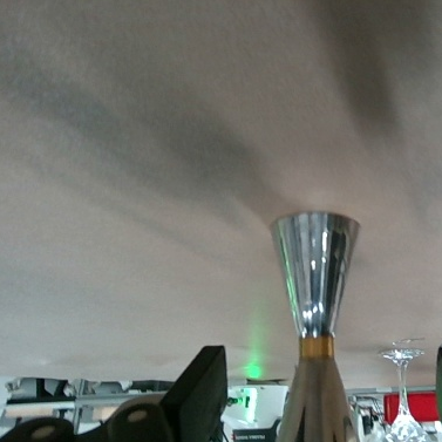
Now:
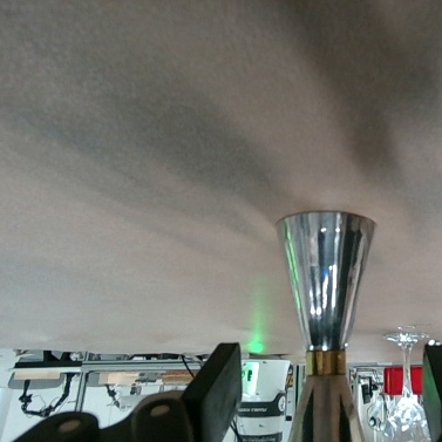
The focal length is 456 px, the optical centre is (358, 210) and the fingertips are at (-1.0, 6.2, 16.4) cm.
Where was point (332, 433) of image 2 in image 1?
[323, 415]
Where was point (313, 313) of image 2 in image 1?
[304, 303]
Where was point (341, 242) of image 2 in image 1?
[329, 236]
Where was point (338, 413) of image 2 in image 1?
[329, 394]
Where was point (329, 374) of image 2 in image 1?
[320, 358]
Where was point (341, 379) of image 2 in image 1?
[332, 365]
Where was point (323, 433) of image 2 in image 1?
[313, 414]
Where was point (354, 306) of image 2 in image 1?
[341, 297]
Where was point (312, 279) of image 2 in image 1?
[303, 272]
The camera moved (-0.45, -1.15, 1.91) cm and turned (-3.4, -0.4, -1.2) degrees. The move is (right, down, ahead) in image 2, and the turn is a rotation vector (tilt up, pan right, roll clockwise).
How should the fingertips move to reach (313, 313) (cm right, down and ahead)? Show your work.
In image 1: (304, 303)
Lens distortion: small
Corrected for the turn = (304, 303) rotated by (3.4, 0.4, 1.2) degrees = (306, 274)
Shift in y = 274 − 313 = -39 px
Pixels from centre = 274 − 210 = 64 px
Depth = (focal length × move down − pixels from centre × move ahead) / shift = (456 × (-1.15) − 64 × 1.91) / (-39) = (-524.4 − 122.24) / (-39) = -646.64 / (-39) = 16.6 cm
Right of the camera = (x − centre x) × depth / focal length = (313 − 358) × 16.6 / 456 = -1.6 cm
Down from the camera = (y − centre y) × depth / focal length = (313 − 210) × 16.6 / 456 = 3.7 cm
Offset = (right, down, depth) − fingertips = (-1.6, 3.7, 16.6) − (-1.0, 6.2, 16.4) = (-0.6, -2.5, 0.2) cm
Would closing now pinch that exact spot? no
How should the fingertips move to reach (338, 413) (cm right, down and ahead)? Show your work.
In image 1: (329, 394)
Lens distortion: small
Corrected for the turn = (329, 394) rotated by (3.4, 0.4, 1.2) degrees = (329, 363)
Shift in y = 363 − 413 = -50 px
Pixels from centre = 363 − 210 = 153 px
Depth = (focal length × move down − pixels from centre × move ahead) / shift = (456 × (-1.15) − 153 × 1.91) / (-50) = (-524.4 − 292.23) / (-50) = -816.63 / (-50) = 16.3 cm
Right of the camera = (x − centre x) × depth / focal length = (338 − 358) × 16.3 / 456 = -0.7 cm
Down from the camera = (y − centre y) × depth / focal length = (413 − 210) × 16.3 / 456 = 7.3 cm
Offset = (right, down, depth) − fingertips = (-0.7, 7.3, 16.3) − (-1.0, 6.2, 16.4) = (0.3, 1.1, -0.1) cm
Would closing now pinch that exact spot? maybe
